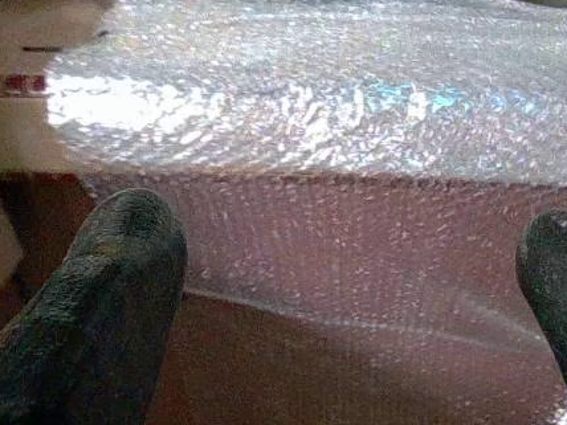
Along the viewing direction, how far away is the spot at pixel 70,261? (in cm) 7.8
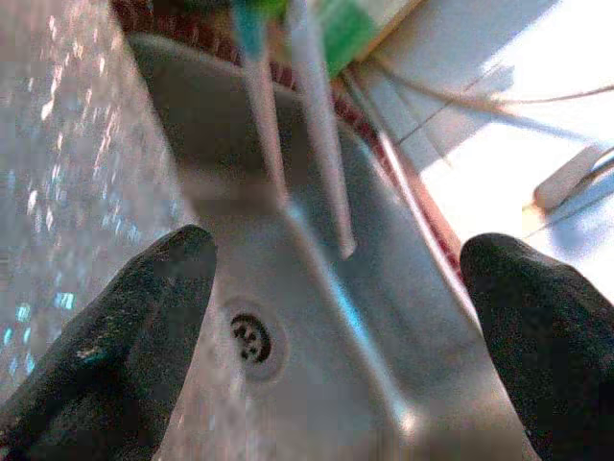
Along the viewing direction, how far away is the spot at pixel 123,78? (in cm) 15.2
